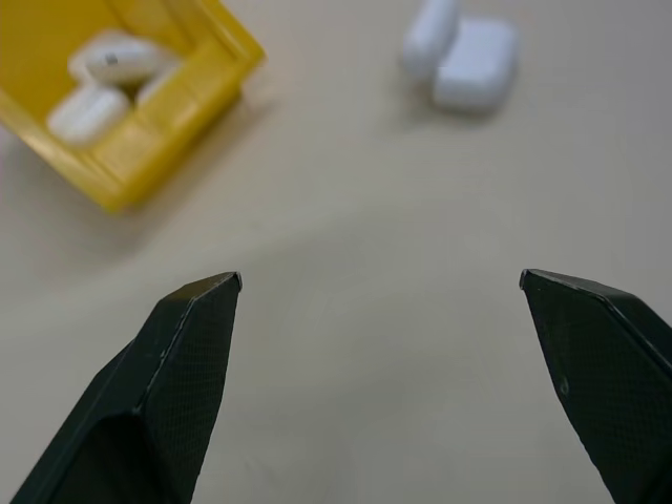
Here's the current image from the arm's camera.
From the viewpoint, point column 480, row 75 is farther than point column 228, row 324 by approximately 9 cm.
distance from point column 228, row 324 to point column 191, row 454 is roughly 3 cm
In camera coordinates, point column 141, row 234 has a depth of 21 cm.
